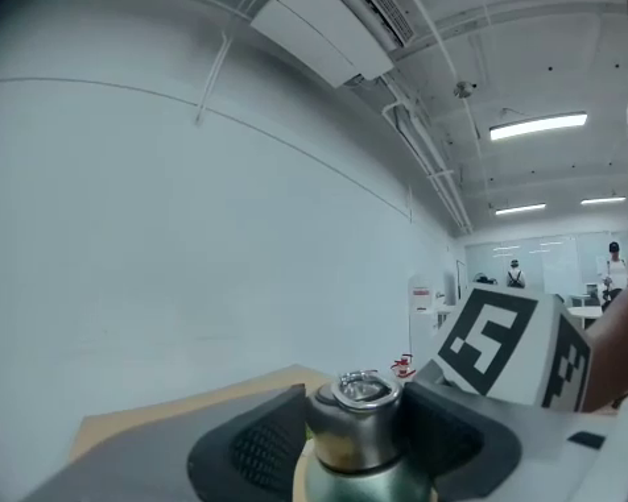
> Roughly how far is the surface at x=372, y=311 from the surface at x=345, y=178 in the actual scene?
about 1.25 m
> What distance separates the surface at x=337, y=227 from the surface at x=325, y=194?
about 0.27 m
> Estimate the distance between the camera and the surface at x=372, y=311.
about 1.72 m
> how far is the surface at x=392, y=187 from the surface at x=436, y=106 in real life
about 1.53 m
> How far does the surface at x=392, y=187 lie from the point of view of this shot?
about 2.50 m
